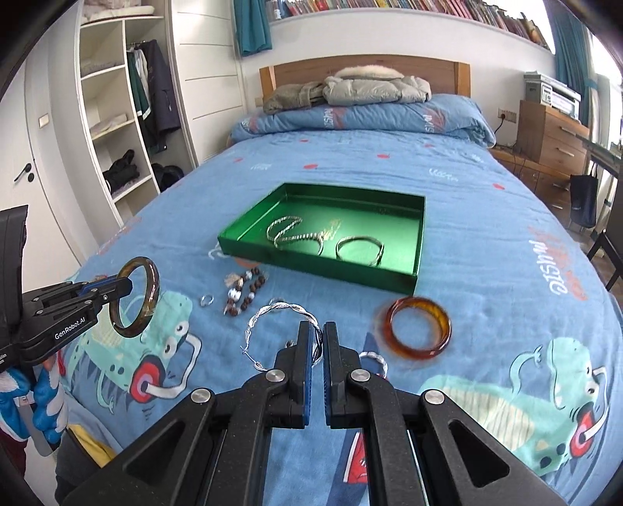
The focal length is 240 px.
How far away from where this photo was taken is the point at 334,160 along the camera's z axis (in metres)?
0.701

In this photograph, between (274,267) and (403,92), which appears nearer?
(274,267)

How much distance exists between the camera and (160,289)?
33.4cm

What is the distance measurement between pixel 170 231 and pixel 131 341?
0.977ft

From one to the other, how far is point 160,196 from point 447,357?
986mm

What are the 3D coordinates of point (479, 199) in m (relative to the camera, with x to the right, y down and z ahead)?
(0.380, -0.156, 0.455)

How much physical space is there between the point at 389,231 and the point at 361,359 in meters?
0.225

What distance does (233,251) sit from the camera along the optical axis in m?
0.359

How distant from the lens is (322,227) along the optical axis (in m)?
0.399

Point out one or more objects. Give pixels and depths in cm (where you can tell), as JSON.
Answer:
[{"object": "amber bangle", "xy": [419, 331]}, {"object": "twisted silver bracelet", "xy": [279, 306]}, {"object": "small silver ring", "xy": [206, 300]}, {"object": "green tray", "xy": [312, 269], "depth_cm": 31.1}, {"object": "beaded bracelet", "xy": [243, 292]}]

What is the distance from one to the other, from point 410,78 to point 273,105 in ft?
2.702

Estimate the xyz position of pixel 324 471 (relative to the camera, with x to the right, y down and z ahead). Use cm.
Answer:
(0.6, 17.2, 14.5)

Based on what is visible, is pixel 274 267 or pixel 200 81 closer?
pixel 274 267

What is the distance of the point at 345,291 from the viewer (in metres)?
0.288

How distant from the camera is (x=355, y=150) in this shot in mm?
786

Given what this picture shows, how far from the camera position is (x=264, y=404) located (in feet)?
0.194

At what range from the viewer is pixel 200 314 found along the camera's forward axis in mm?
291

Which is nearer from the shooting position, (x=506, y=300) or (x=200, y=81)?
(x=506, y=300)
